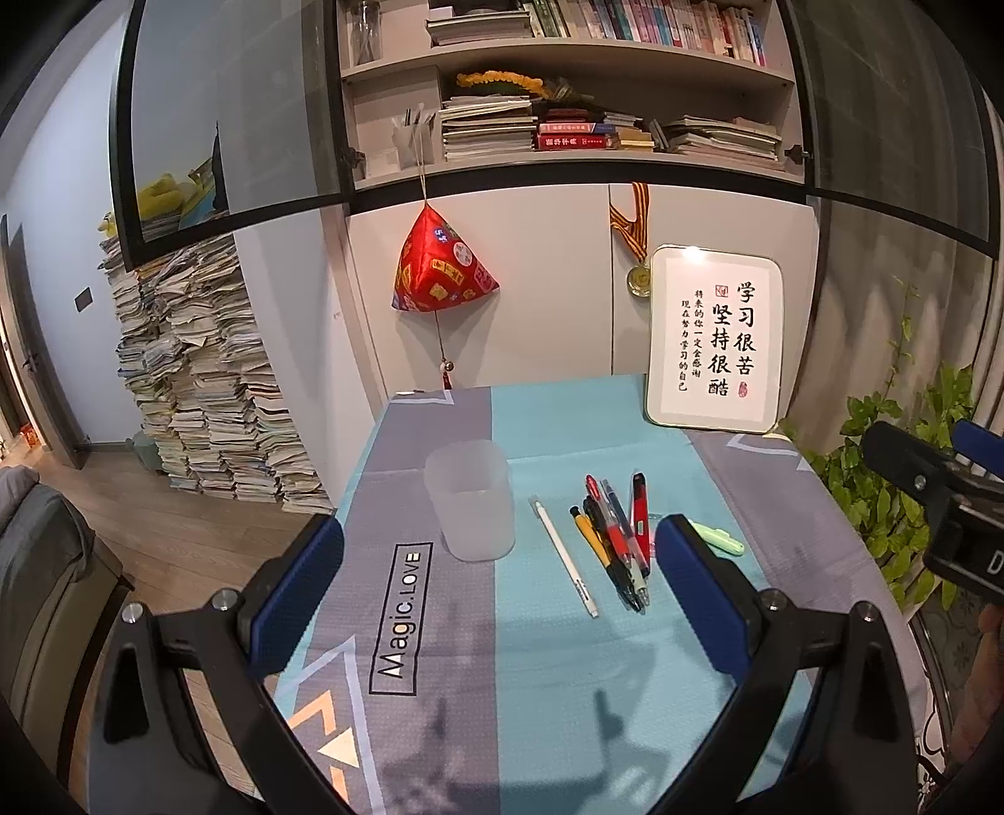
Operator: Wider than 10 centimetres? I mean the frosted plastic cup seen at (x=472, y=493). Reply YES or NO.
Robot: NO
